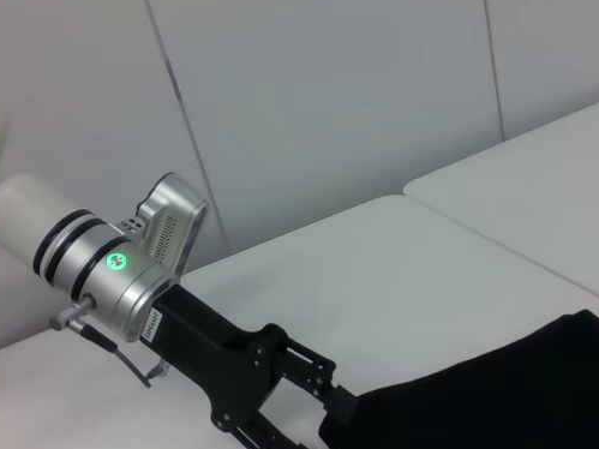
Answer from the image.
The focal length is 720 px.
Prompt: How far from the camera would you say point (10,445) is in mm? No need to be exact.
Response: 624 millimeters

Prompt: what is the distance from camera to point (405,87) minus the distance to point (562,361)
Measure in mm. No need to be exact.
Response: 383 millimeters

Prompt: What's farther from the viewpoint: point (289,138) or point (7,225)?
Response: point (289,138)

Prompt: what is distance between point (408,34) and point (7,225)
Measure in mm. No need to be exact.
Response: 564 millimeters

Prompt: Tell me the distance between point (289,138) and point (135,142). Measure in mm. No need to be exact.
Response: 186 millimeters

